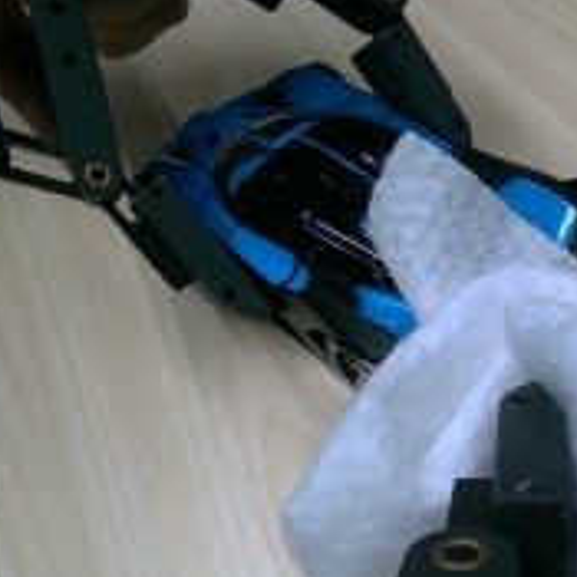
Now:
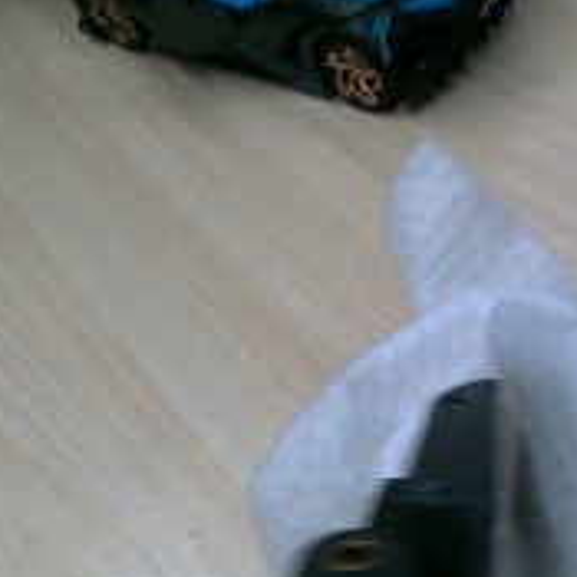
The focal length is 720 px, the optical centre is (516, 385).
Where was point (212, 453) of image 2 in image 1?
out of view
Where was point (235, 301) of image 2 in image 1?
out of view
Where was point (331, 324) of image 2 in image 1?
out of view
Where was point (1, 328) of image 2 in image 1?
hidden
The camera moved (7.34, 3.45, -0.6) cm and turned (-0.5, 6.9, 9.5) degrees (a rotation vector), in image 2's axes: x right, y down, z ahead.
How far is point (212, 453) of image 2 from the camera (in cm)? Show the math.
Same point in image 1: out of view, so can't triangulate
Estimated depth ≈ 14.4 cm
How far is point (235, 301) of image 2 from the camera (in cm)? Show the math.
Same point in image 1: out of view, so can't triangulate
Estimated depth ≈ 16.5 cm
